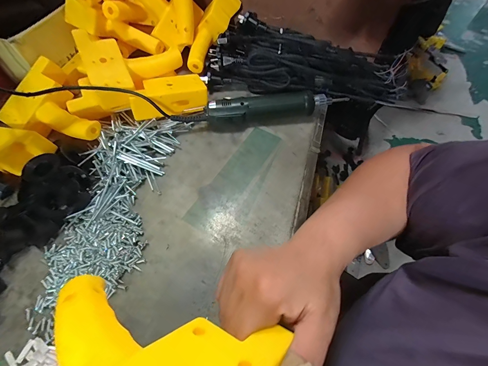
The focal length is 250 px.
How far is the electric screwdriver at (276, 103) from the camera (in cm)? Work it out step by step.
Edge pixels: (205, 106), (348, 100)
Real size parallel to the image plane: about 25.0 cm
Size in the image = sqrt((348 - 205)^2 + (106 - 100)^2) = 143 px
Distance = focal length * real size / size in the image = 250 * 25.0 / 143 = 43.7 cm
